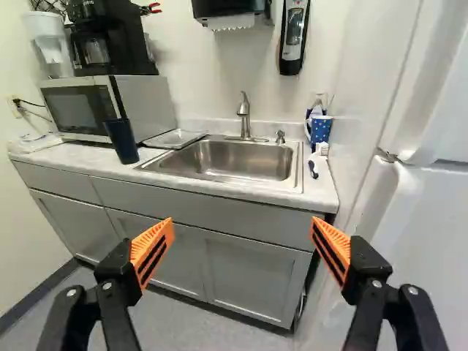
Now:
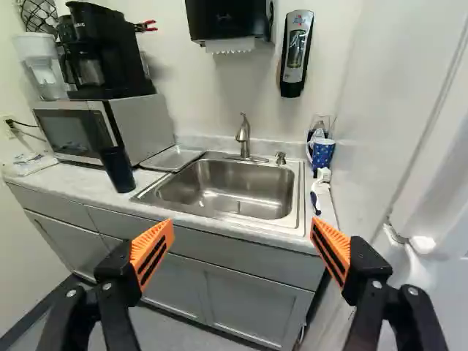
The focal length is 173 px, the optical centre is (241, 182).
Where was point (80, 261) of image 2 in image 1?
[82, 244]
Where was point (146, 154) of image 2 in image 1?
[149, 134]
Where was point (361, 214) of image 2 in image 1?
[355, 160]
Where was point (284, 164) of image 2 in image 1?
[283, 143]
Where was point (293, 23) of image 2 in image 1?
[291, 2]
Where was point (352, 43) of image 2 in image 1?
[348, 21]
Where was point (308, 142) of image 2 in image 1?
[307, 120]
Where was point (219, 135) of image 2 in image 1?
[220, 118]
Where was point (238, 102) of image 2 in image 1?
[238, 83]
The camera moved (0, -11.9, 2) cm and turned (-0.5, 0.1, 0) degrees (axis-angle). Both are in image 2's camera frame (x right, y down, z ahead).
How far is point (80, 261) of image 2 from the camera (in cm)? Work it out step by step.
In image 1: (82, 244)
Lens distortion: too large to triangulate
Depth by eye ~ 96.8 cm
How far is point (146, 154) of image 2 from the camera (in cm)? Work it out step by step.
In image 1: (149, 134)
Lens distortion: small
Corrected for the turn = (149, 134) rotated by (0.5, -0.1, 0) degrees = (148, 132)
Parallax in y = 132 - 154 = -22 px
Pixels from centre = 132 - 182 = -50 px
Depth = (focal length * move down - pixels from centre * move ahead) / parallax = (173 * (-11.9) - (-50) * 2) / (-22) = (-2058.7 - (-100)) / (-22) = -1958.7 / (-22) = 89.0 cm
